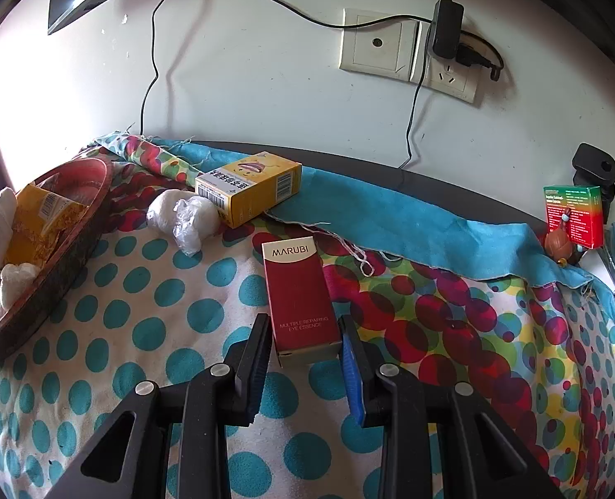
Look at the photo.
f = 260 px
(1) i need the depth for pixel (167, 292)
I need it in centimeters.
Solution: 15.4 cm
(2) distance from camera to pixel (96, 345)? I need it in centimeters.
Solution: 11.6 cm
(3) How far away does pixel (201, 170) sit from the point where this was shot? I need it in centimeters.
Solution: 25.8 cm
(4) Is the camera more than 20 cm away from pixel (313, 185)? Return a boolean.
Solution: True
